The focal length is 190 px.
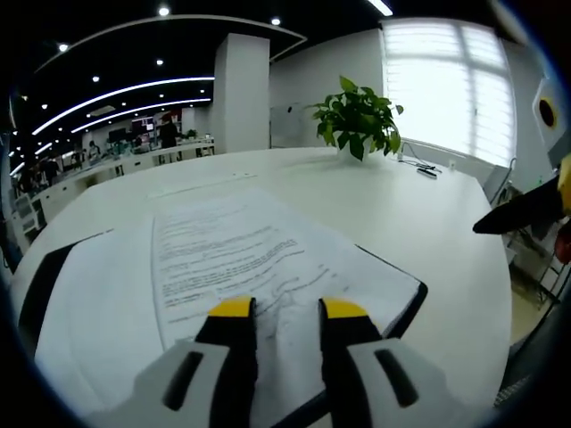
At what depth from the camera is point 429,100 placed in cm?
138.3

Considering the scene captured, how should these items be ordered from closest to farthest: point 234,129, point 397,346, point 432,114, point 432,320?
point 397,346
point 432,320
point 432,114
point 234,129

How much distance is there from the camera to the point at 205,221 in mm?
225

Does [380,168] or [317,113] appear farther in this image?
[317,113]

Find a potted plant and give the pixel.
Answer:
[357,116]

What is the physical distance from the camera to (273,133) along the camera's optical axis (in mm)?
3501

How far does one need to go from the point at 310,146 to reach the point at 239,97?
4.572 feet

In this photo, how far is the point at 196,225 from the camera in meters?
0.22

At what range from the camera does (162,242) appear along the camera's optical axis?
0.586 feet

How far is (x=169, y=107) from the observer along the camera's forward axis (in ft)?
16.02

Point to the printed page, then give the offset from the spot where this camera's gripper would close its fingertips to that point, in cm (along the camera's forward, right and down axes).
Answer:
[232,250], offset (5.8, -5.7, -2.3)

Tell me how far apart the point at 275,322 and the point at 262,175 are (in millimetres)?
427

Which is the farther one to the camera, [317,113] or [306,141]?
[306,141]

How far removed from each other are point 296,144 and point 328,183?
9.749 ft

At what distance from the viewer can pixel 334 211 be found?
0.922 feet

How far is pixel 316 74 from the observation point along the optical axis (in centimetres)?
251.9

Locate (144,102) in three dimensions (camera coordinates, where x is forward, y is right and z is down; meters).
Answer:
(4.060, -4.825, -3.721)

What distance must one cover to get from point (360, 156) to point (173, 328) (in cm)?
68.3

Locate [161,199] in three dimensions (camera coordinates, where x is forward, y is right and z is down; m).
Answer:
(0.333, -0.267, -0.031)
